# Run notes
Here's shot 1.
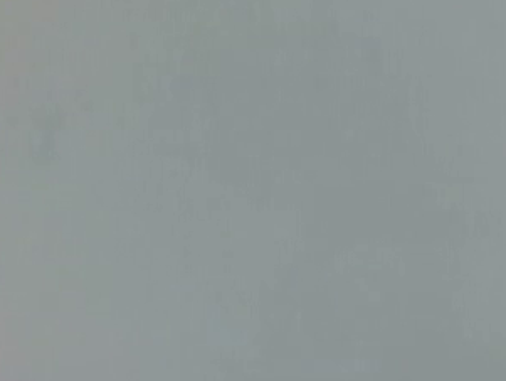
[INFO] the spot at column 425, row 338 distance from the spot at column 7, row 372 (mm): 236
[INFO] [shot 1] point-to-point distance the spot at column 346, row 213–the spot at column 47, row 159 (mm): 169
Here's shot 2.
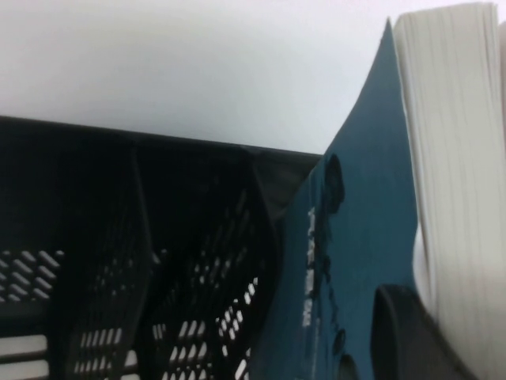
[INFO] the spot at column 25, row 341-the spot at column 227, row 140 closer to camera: spot at column 227, row 140
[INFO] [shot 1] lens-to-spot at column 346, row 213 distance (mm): 566
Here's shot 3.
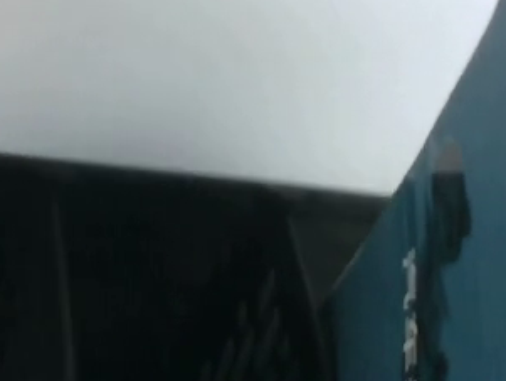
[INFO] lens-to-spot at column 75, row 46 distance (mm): 294
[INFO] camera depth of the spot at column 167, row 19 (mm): 294
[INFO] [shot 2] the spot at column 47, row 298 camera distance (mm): 431
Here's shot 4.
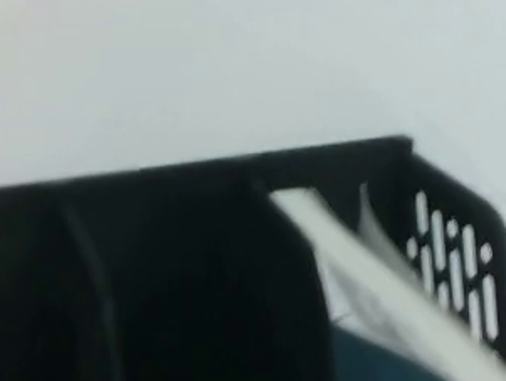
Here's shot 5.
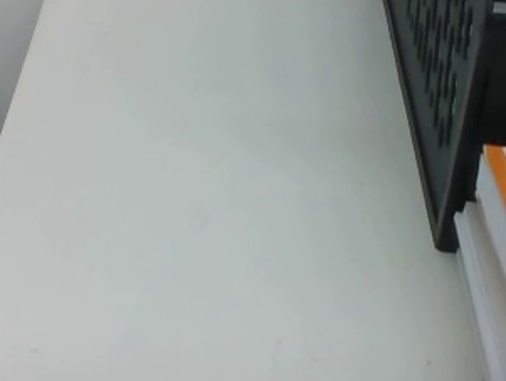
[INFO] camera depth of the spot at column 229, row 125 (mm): 460
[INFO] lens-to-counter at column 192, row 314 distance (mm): 364
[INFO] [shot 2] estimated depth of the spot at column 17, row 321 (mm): 446
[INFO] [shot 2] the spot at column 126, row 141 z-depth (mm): 287
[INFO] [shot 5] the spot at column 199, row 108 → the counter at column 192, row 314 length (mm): 134
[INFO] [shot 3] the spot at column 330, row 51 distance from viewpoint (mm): 317
